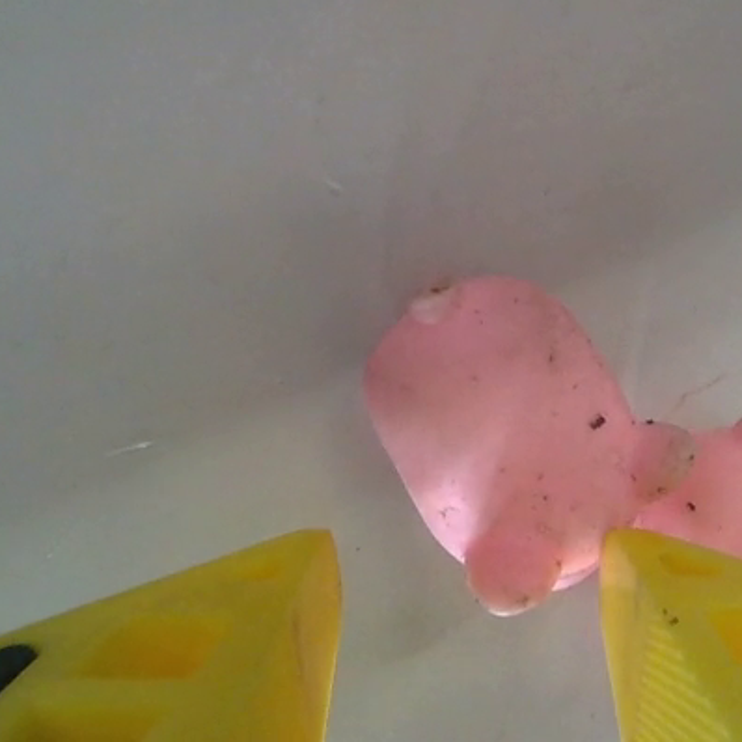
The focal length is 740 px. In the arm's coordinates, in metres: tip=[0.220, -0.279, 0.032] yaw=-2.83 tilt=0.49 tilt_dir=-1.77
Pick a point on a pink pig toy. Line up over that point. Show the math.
Pink pig toy: pixel (517, 444)
Where the gripper would land: (470, 566)
Error right in the picture: about 0.004 m
Error up in the picture: about 0.016 m
Picture right, in the arm's axes = (cos(yaw), sin(yaw)) = (cos(-2.83), sin(-2.83)) = (-0.952, -0.307)
Picture up, in the arm's axes = (-sin(yaw), cos(yaw)) = (0.307, -0.952)
Move = error right * picture right + error up * picture up = 0.004 * (-0.952, -0.307) + 0.016 * (0.307, -0.952) = (0.001, -0.016) m
Goal = tip + move = (0.220, -0.279) + (0.001, -0.016) = (0.221, -0.295) m
Length of the move = sqrt(0.001^2 + (-0.016)^2) = 0.016 m
Lined up to begin with (within 0.02 m)? 0.016 < 0.02, so yes
